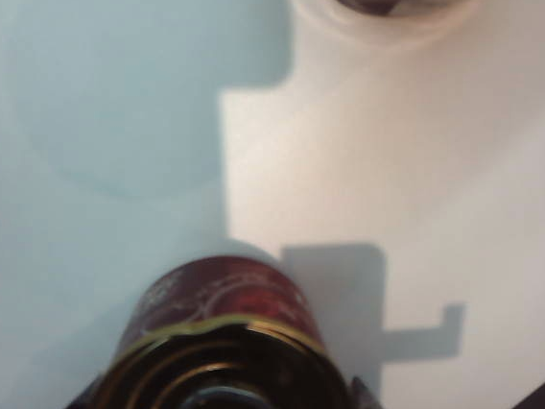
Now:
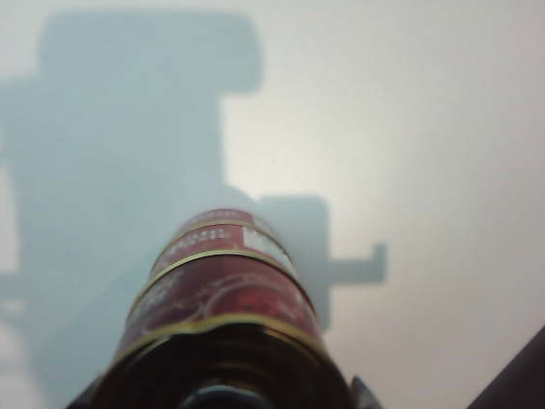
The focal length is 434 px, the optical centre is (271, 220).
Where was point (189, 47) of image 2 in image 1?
out of view
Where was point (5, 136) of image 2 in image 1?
out of view
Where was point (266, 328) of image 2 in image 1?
moved
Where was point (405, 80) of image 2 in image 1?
out of view
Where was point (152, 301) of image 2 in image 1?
on the gripper
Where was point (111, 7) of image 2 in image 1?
out of view
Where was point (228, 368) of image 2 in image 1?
moved
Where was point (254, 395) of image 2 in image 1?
moved
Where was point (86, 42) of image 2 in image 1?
out of view
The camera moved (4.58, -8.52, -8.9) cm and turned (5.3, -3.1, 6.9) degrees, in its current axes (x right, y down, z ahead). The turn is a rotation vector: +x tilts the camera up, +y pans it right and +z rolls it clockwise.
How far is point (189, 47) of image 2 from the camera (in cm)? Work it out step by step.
Same point in image 1: out of view, so can't triangulate
Depth ≈ 17.4 cm
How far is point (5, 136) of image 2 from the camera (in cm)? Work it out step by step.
Same point in image 1: out of view, so can't triangulate
Depth ≈ 17.3 cm
